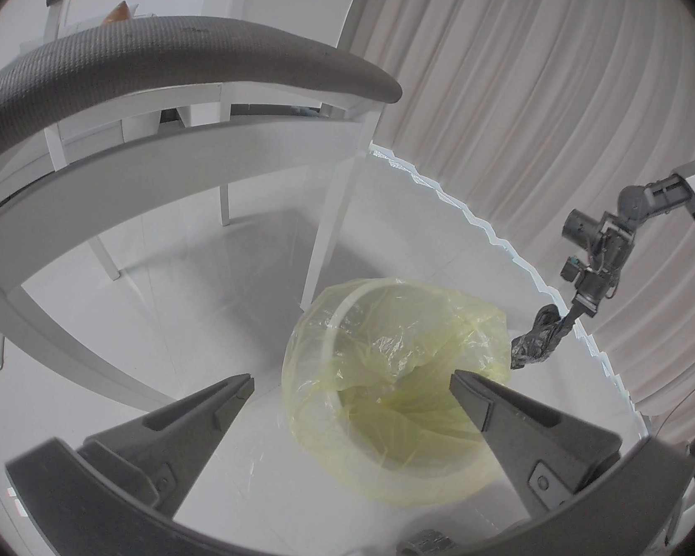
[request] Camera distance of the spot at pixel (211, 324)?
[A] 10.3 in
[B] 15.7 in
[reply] B
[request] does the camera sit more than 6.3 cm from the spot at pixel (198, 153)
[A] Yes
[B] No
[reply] A
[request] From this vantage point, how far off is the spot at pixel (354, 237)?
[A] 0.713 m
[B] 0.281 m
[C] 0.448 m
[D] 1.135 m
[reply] A
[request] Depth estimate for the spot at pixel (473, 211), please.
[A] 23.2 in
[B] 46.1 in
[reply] B
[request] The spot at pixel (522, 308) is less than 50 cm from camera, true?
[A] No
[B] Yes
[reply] A
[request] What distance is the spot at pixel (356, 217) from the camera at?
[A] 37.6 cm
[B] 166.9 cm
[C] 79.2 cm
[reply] C
